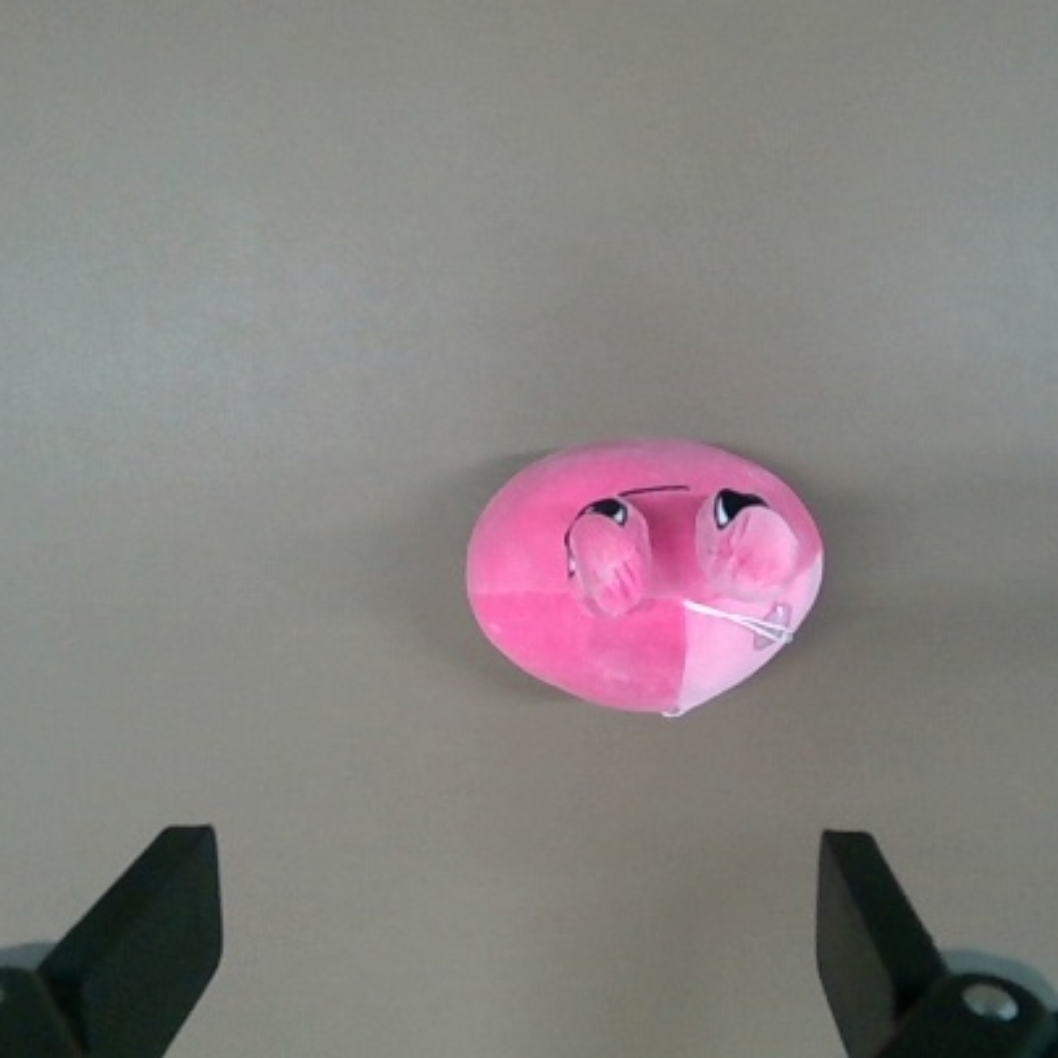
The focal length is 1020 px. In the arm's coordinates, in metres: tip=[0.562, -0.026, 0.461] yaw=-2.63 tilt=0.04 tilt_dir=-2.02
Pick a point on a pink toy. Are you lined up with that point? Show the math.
Pink toy: pixel (641, 573)
Spot straight below the gripper: (538, 590)
Gap right in the image ≈ 0.047 m
Gap up in the image ≈ 0.013 m
Image right, in the arm's axes = (cos(yaw), sin(yaw)) = (cos(-2.63), sin(-2.63)) = (-0.872, -0.490)
Image up, in the arm's axes = (-sin(yaw), cos(yaw)) = (0.490, -0.872)
Move = gap right · image right + gap up · image up = 0.047 · (-0.872, -0.490) + 0.013 · (0.490, -0.872) = (-0.035, -0.034) m
Goal = tip + move = (0.562, -0.026) + (-0.035, -0.034) = (0.527, -0.060) m
Distance to move = √((-0.035)² + (-0.034)²) = 0.049 m
Lined up (within 0.02 m)? 0.049 ≥ 0.02, so no
